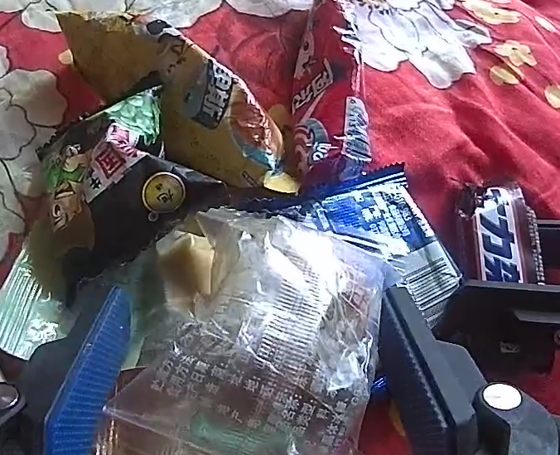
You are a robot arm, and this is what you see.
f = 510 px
Which object lies further away from the lens, point x=267, y=183 or point x=224, y=281? Answer: Probably point x=267, y=183.
What's the distance to point x=152, y=371 from the camera position? Answer: About 3.7 inches.
Point x=118, y=232 and point x=21, y=35: distance? Answer: About 5.0 inches.
point x=432, y=57 or point x=466, y=437 nearer to camera Answer: Point x=466, y=437 is closest.
Range to point x=21, y=35? Answer: It's about 7.5 inches away.
Straight-line distance, point x=224, y=281 to point x=152, y=371? Answer: Just about 0.9 inches.
From the camera, how far is point x=118, y=232? Answer: Maybe 5.0 inches.
